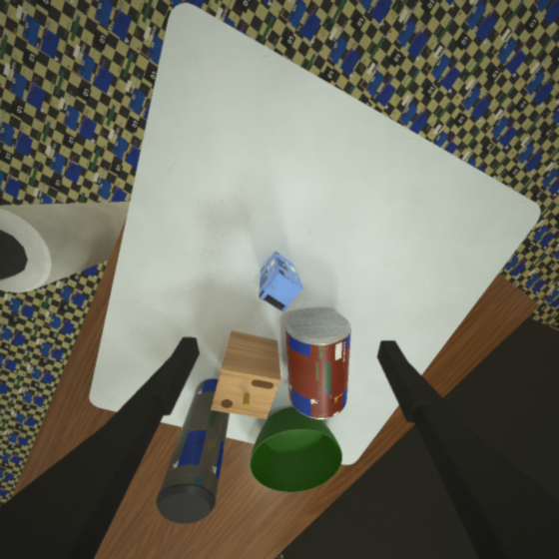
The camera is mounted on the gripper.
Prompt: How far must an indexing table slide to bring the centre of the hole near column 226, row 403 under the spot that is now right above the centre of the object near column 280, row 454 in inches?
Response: approximately 6.4 inches

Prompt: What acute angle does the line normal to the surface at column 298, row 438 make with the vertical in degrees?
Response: approximately 0°

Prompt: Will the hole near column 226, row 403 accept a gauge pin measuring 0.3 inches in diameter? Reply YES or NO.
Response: YES

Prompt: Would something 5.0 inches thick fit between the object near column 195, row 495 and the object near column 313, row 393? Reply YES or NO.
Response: NO

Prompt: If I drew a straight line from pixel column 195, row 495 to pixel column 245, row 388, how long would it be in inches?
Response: approximately 3.7 inches

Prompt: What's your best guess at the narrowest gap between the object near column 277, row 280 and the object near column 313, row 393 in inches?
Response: approximately 1.5 inches

